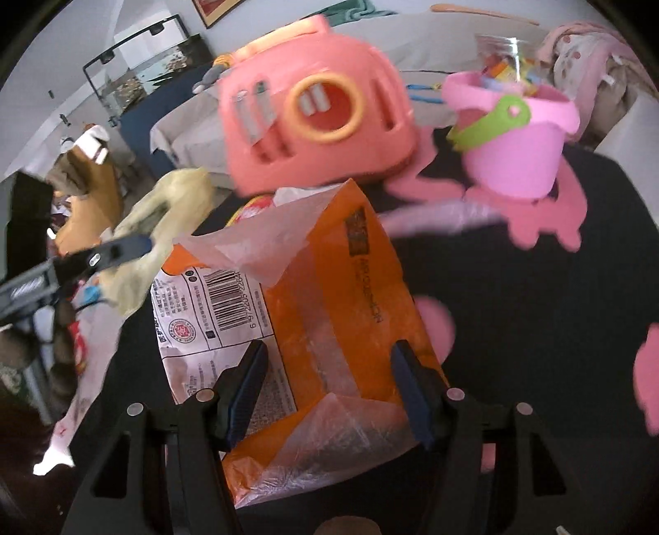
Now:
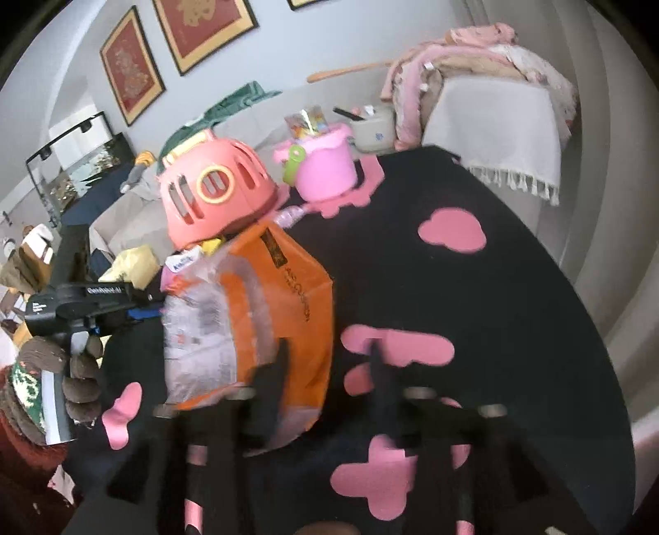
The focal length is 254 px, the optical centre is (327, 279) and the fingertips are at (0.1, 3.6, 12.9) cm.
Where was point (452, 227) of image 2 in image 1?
out of view
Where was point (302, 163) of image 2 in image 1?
[511, 130]
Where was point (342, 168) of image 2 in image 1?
[554, 163]
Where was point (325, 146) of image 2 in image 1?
[557, 121]
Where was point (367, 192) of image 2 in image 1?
[576, 222]
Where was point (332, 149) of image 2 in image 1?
[561, 131]
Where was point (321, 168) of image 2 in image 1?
[531, 150]
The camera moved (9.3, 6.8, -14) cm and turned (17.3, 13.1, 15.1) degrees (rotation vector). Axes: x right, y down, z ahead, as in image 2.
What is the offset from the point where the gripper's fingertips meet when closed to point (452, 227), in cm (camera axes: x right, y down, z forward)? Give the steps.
Match in image 1: out of view, so can't triangulate
Estimated depth ~ 21.1 cm
Right of the camera ~ 11.4 cm
Down from the camera ~ -4.8 cm
From the fingertips = (right, down, depth) - fingertips = (11.4, -4.8, 21.1) - (0.1, 3.6, 12.9) = (11.3, -8.4, 8.2) cm
Between the fingers? no
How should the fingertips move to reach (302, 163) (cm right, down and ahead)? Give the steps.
Match in image 1: (511, 130)
Lens distortion: too large to triangulate
Estimated depth ~ 29.3 cm
Right of the camera ~ -3.1 cm
Down from the camera ~ -14.4 cm
From the fingertips = (right, down, depth) - fingertips = (-3.1, -14.4, 29.3) - (0.1, 3.6, 12.9) = (-3.2, -18.0, 16.4) cm
Between the fingers? no
